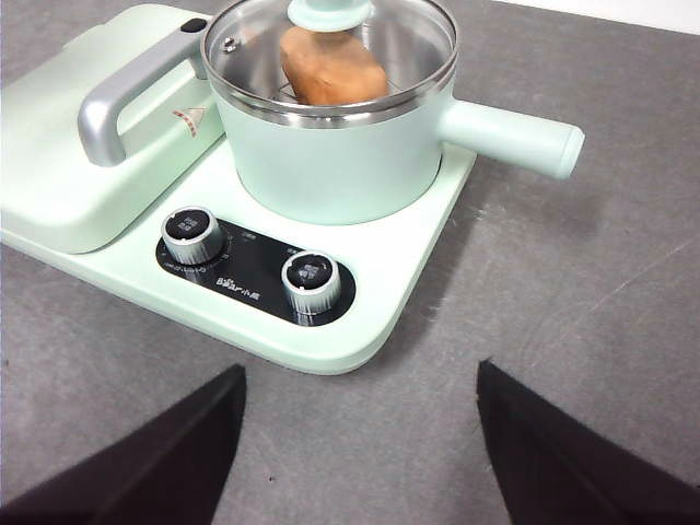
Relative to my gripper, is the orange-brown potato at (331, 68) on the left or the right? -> Left.
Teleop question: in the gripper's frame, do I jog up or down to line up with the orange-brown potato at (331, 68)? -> It's up in the gripper's frame.
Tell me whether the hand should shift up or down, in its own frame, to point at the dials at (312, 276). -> The gripper should go down.
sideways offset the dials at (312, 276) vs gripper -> 27mm left.
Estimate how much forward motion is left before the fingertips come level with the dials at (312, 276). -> The dials at (312, 276): 155mm.
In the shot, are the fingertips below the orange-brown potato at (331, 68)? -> Yes.
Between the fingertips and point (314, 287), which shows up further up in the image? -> Point (314, 287) is further up in the image.
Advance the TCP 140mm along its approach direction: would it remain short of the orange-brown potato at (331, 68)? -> yes
